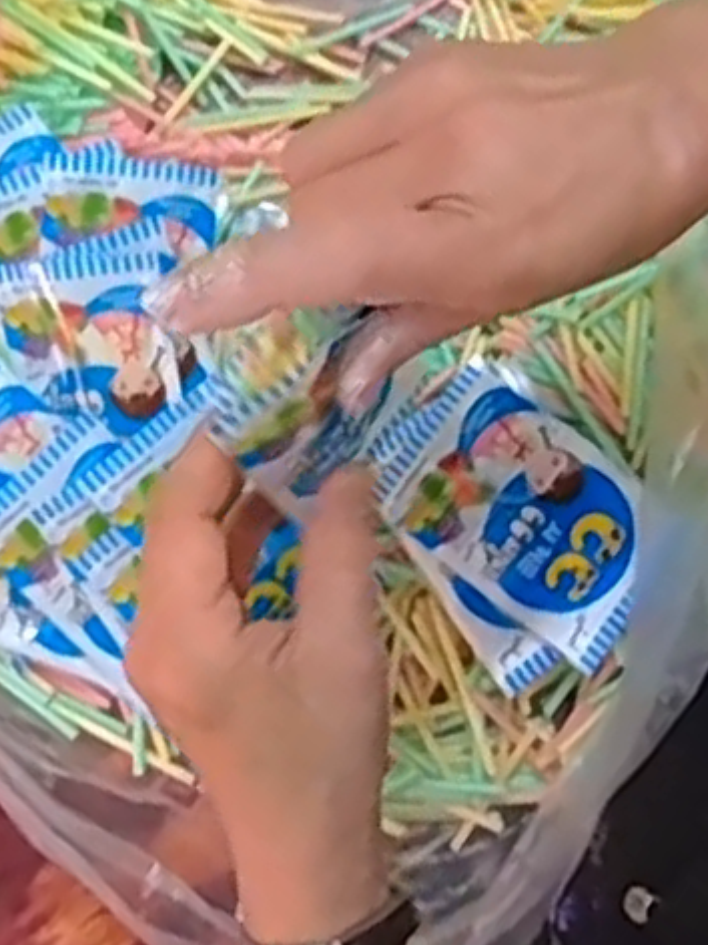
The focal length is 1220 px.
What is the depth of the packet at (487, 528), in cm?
46.0
